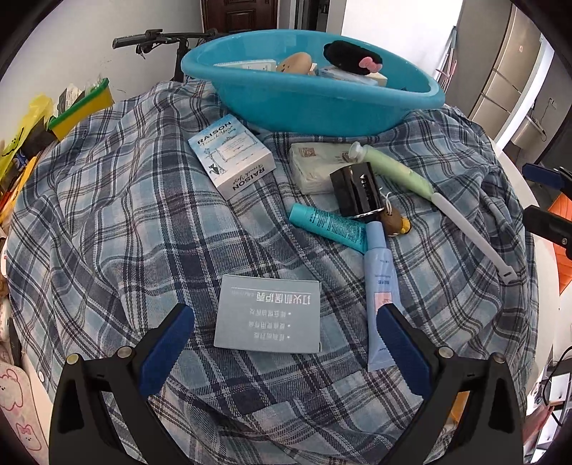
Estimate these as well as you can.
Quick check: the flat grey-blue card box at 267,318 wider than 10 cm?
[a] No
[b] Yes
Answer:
[a] No
